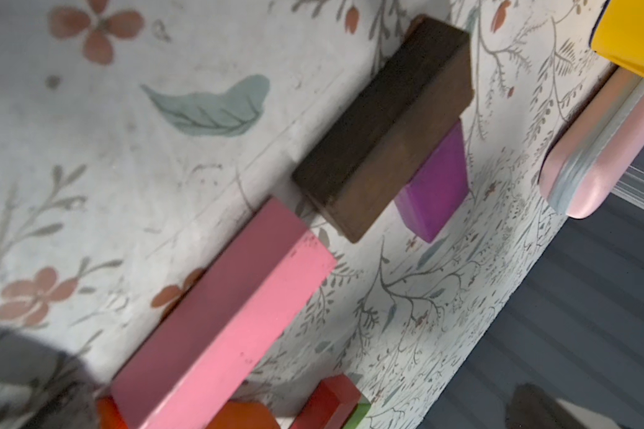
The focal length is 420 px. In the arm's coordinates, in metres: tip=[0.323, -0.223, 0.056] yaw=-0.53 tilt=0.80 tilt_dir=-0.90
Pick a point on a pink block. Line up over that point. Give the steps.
Pink block: pixel (180, 376)
Where the gripper would land: (246, 335)
Gap right in the picture ~ -0.018 m
Gap up in the picture ~ 0.001 m
Picture right, in the arm's axes = (cos(yaw), sin(yaw)) = (cos(-0.53), sin(-0.53)) = (0.863, -0.506)
Picture up, in the arm's axes = (-sin(yaw), cos(yaw)) = (0.506, 0.863)
Move = gap right * picture right + gap up * picture up = -0.018 * (0.863, -0.506) + 0.001 * (0.506, 0.863) = (-0.015, 0.010) m
Target = tip + move = (0.323, -0.223) + (-0.015, 0.010) = (0.308, -0.213) m
Length of the move = sqrt((-0.015)**2 + 0.010**2) = 0.018 m
Lined up already (within 0.02 m)? 0.018 < 0.02, so yes
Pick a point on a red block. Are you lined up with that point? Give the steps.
Red block: pixel (321, 420)
Where the gripper would land: (246, 335)
Gap right in the picture ~ 0.034 m
Gap up in the picture ~ -0.131 m
Picture right, in the arm's axes = (cos(yaw), sin(yaw)) = (cos(-0.53), sin(-0.53)) = (0.863, -0.506)
Picture up, in the arm's axes = (-sin(yaw), cos(yaw)) = (0.506, 0.863)
Move = gap right * picture right + gap up * picture up = 0.034 * (0.863, -0.506) + (-0.131) * (0.506, 0.863) = (-0.037, -0.130) m
Target = tip + move = (0.323, -0.223) + (-0.037, -0.130) = (0.286, -0.353) m
Length of the move = sqrt((-0.037)**2 + (-0.130)**2) = 0.135 m
Lined up (within 0.02 m)? 0.135 >= 0.02, so no
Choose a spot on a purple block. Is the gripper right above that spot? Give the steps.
Purple block: pixel (428, 201)
Where the gripper would land: (246, 335)
Gap right in the picture ~ 0.082 m
Gap up in the picture ~ -0.011 m (measured in the arm's xy plane; from this camera angle, the point appears above the landing spot)
Picture right, in the arm's axes = (cos(yaw), sin(yaw)) = (cos(-0.53), sin(-0.53)) = (0.863, -0.506)
Picture up, in the arm's axes = (-sin(yaw), cos(yaw)) = (0.506, 0.863)
Move = gap right * picture right + gap up * picture up = 0.082 * (0.863, -0.506) + (-0.011) * (0.506, 0.863) = (0.065, -0.051) m
Target = tip + move = (0.323, -0.223) + (0.065, -0.051) = (0.388, -0.274) m
Length of the move = sqrt(0.065**2 + (-0.051)**2) = 0.083 m
Lined up (within 0.02 m)? 0.083 >= 0.02, so no
